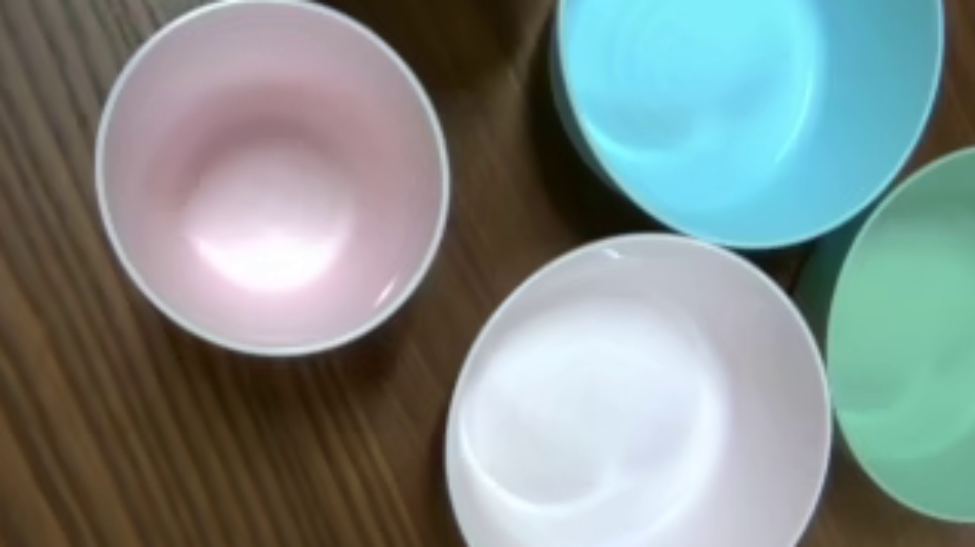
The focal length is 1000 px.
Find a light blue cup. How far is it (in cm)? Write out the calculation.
Position in the image: (752, 23)
Edges: (558, 46), (942, 46)
Size in pixels = 942 - 558 = 384 px
Physical size ≈ 11.4 cm
Distance = focal length · physical size / size in pixels = 1000 · 11.4 / 384 = 29.7 cm
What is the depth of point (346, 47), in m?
0.232
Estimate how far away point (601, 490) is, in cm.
33.3
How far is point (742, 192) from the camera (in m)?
0.326
